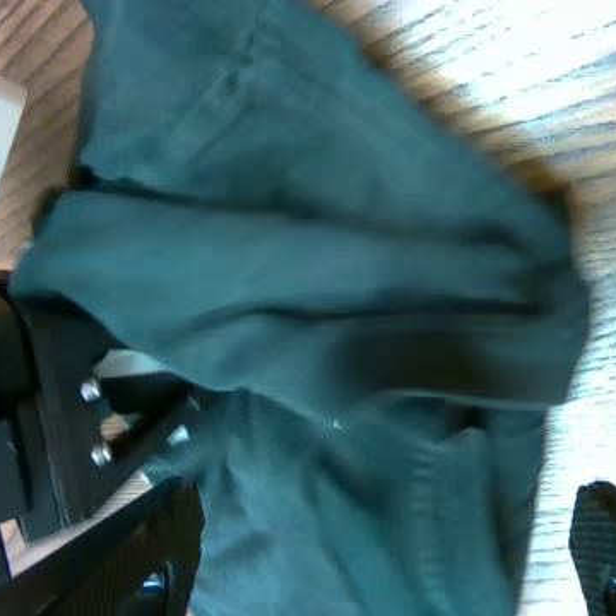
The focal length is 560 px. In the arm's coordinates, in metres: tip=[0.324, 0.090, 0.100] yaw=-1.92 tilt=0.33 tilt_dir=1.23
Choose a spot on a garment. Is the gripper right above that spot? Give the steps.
Garment: pixel (290, 240)
Going straight down, the gripper lands at: (487, 290)
Offset right in the picture ≈ -0.065 m
Offset up in the picture ≈ 0.012 m
Picture right, in the arm's axes = (cos(yaw), sin(yaw)) = (cos(-1.92), sin(-1.92)) = (-0.342, -0.940)
Picture up, in the arm's axes = (-sin(yaw), cos(yaw)) = (0.940, -0.342)
Move = offset right × picture right + offset up × picture up = -0.065 × (-0.342, -0.940) + 0.012 × (0.940, -0.342) = (0.034, 0.057) m
New position = tip + move = (0.324, 0.090) + (0.034, 0.057) = (0.358, 0.147) m
Length of the move = √(0.034² + 0.057²) = 0.066 m
Lined up (within 0.02 m)? 0.066 ≥ 0.02, so no
